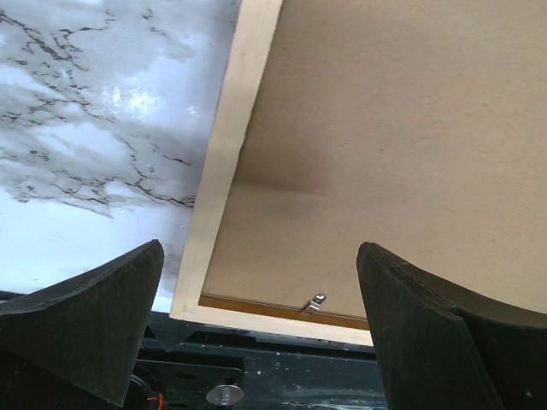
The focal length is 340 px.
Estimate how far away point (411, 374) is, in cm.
9.2
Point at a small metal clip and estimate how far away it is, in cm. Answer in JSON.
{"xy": [314, 305], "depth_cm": 22.2}
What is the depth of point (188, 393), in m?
0.27
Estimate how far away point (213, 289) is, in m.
0.21
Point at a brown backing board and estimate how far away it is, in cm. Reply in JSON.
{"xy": [396, 132], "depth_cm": 17.4}
